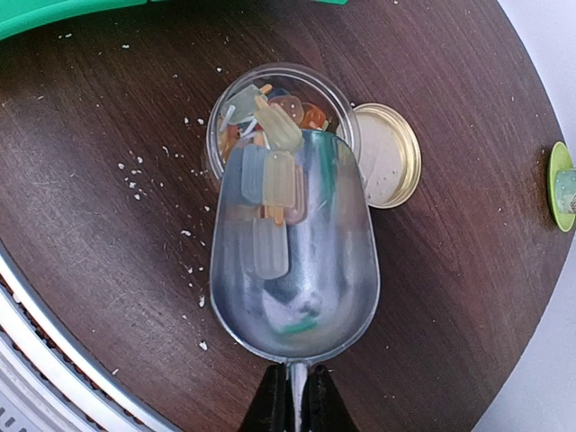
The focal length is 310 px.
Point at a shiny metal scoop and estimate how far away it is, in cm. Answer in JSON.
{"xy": [299, 319], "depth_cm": 9.3}
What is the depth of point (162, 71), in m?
0.184
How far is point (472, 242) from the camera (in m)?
0.290
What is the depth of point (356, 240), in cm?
10.7
